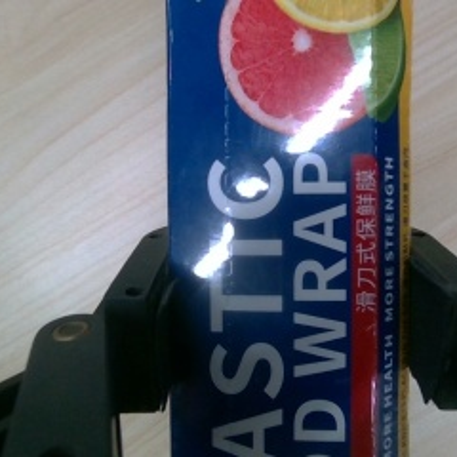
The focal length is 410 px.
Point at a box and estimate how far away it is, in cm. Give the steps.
Pixel: (290, 73)
Edge pixels: (170, 228), (408, 228)
Apparent size = 408 - 170 = 238 px
True size: about 4.6 cm
Distance = focal length * true size / apparent size = 410 * 4.6 / 238 = 7.9 cm
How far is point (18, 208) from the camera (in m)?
0.197
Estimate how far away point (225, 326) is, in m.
0.081
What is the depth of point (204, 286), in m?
0.081
